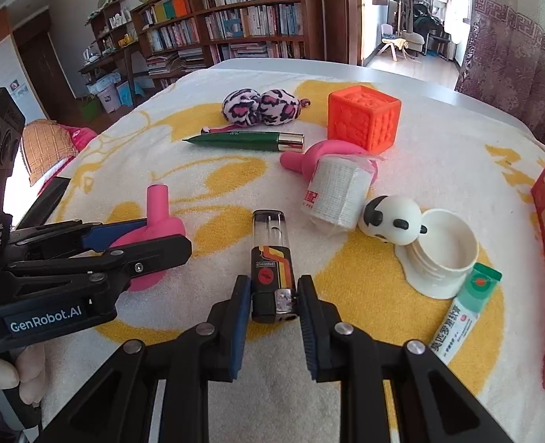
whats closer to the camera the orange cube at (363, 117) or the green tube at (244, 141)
It's the orange cube.
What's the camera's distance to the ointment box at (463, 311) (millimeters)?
It's roughly 108 mm from the lens.
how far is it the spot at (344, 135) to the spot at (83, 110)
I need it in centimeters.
The distance is about 342.8 cm.
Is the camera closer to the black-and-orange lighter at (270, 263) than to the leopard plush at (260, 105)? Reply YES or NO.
YES
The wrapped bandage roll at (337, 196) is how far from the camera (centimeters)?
Looks like 13.5 cm.
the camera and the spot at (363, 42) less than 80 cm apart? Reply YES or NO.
NO
